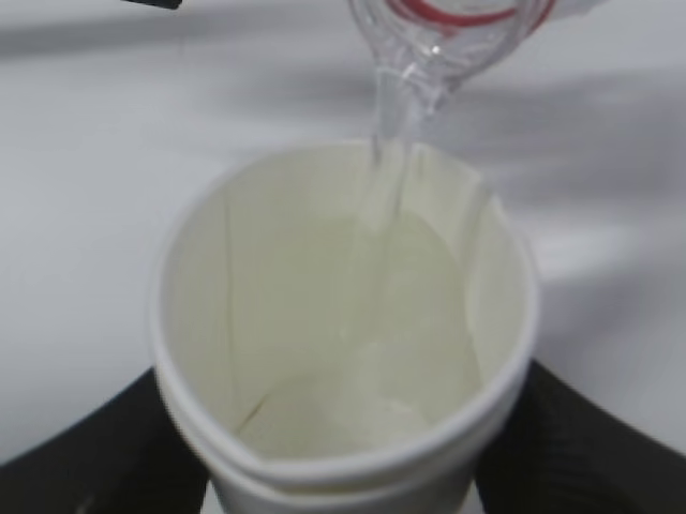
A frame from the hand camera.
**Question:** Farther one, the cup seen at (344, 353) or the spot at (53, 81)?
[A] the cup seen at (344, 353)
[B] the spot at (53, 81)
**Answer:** [B] the spot at (53, 81)

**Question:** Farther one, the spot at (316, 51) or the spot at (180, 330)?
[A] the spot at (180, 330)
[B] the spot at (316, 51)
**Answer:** [B] the spot at (316, 51)

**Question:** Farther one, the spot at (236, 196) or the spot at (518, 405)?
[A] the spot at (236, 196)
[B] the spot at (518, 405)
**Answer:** [A] the spot at (236, 196)

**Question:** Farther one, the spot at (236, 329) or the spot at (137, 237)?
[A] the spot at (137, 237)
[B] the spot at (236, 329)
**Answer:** [A] the spot at (137, 237)

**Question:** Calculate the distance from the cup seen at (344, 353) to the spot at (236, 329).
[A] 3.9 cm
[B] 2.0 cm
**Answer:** [A] 3.9 cm

